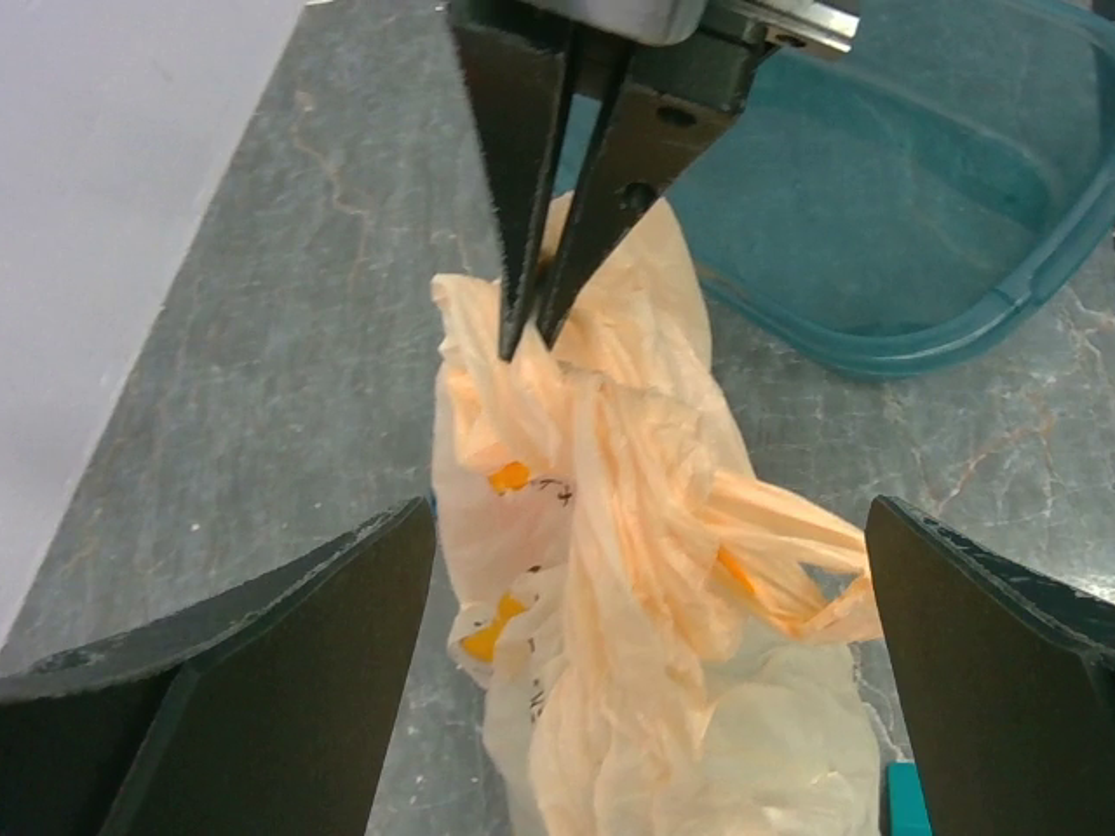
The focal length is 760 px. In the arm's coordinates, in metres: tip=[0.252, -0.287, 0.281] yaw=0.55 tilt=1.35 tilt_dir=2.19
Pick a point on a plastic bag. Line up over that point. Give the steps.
Plastic bag: at (654, 634)
Where the gripper would land: (696, 564)
Gap right in the image ≈ -0.012 m
Gap up in the image ≈ -0.015 m
Image right, in the arm's axes = (cos(yaw), sin(yaw)) = (cos(0.55), sin(0.55)) = (0.853, 0.523)
Image up, in the arm's axes = (-sin(yaw), cos(yaw)) = (-0.523, 0.853)
Move = gap right * image right + gap up * image up = -0.012 * (0.853, 0.523) + (-0.015) * (-0.523, 0.853) = (-0.002, -0.019) m
Target = tip + move = (0.252, -0.287) + (-0.002, -0.019) = (0.250, -0.306) m
Length of the move = sqrt((-0.002)^2 + (-0.019)^2) = 0.019 m
Lined up before moving (within 0.02 m)? 0.019 < 0.02, so yes
